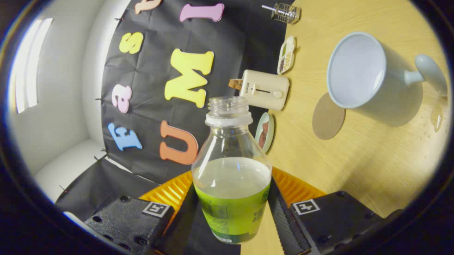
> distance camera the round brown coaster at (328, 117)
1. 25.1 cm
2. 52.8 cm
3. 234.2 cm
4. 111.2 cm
1
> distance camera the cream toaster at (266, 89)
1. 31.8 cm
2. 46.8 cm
2
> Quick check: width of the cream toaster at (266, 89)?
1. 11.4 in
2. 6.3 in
2
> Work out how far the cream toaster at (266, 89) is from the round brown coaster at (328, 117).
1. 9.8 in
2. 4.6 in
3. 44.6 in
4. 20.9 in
1
